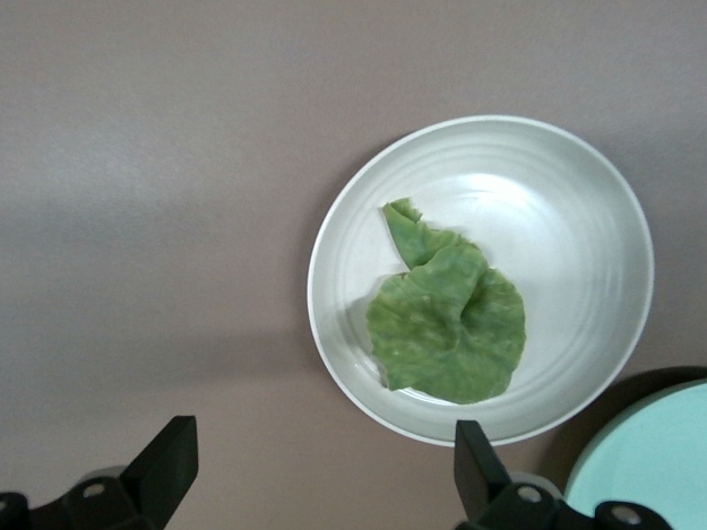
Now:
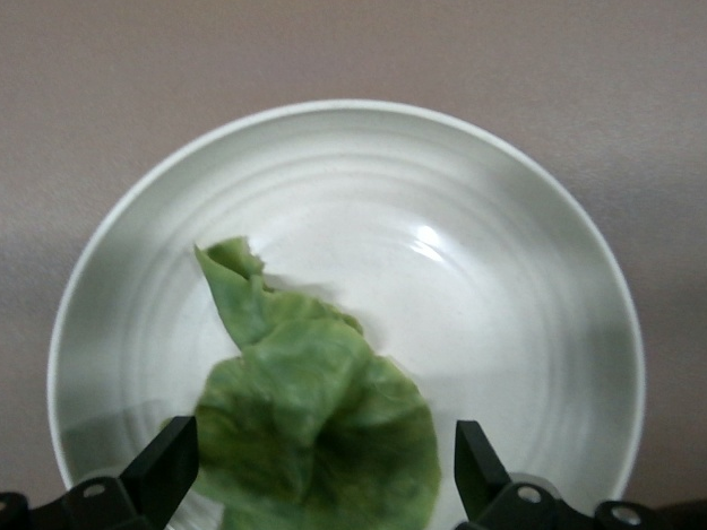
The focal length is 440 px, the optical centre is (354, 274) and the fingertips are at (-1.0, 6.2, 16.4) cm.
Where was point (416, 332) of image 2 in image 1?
[513, 254]
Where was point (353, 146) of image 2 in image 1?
[486, 139]
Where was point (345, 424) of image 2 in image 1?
[472, 308]
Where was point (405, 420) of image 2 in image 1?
[508, 305]
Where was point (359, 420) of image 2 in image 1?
[480, 306]
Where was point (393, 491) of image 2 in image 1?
[499, 346]
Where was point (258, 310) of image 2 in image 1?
[421, 242]
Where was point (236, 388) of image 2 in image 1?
[409, 291]
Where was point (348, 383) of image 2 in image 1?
[476, 284]
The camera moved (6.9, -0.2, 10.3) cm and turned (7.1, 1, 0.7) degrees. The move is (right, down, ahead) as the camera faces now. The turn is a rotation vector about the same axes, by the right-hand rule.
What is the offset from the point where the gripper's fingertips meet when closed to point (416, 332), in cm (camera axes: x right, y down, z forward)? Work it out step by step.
Match in image 1: (513, 254)
Lens distortion: small
Without the rotation = (513, 254) rotated by (-7.1, -1, -0.7) degrees = (505, 307)
Disparity in x = 505 - 416 = 89 px
Pixels from centre = 505 - 354 = 151 px
Depth = (focal length * move right - pixels from centre * move ahead) / disparity = (440 * 6.9 - 151 * 10.3) / 89 = (3036 - 1555.3) / 89 = 1480.7 / 89 = 16.6 cm
Right of the camera = (x - centre x) * depth / focal length = (416 - 354) * 16.6 / 440 = 2.3 cm
Down from the camera = (y - centre y) * depth / focal length = (332 - 274) * 16.6 / 440 = 2.2 cm
Offset = (right, down, depth) - fingertips = (2.3, 2.2, 16.6) - (-1.0, 6.2, 16.4) = (3.3, -4.0, 0.2) cm
Would the fingertips close on that exact spot? no
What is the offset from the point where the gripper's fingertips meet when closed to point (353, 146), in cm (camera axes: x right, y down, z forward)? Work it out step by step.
Match in image 1: (486, 139)
Lens distortion: small
Without the rotation = (486, 139) rotated by (-7.1, -1, -0.7) degrees = (473, 196)
Disparity in x = 473 - 353 = 120 px
Pixels from centre = 473 - 354 = 119 px
Depth = (focal length * move right - pixels from centre * move ahead) / disparity = (440 * 6.9 - 119 * 10.3) / 120 = (3036 - 1225.7) / 120 = 1810.3 / 120 = 15.1 cm
Right of the camera = (x - centre x) * depth / focal length = (353 - 354) * 15.1 / 440 = 0.0 cm
Down from the camera = (y - centre y) * depth / focal length = (146 - 274) * 15.1 / 440 = -4.4 cm
Offset = (right, down, depth) - fingertips = (0.0, -4.4, 15.1) - (-1.0, 6.2, 16.4) = (1.0, -10.6, -1.3) cm
Would the fingertips close on that exact spot? no
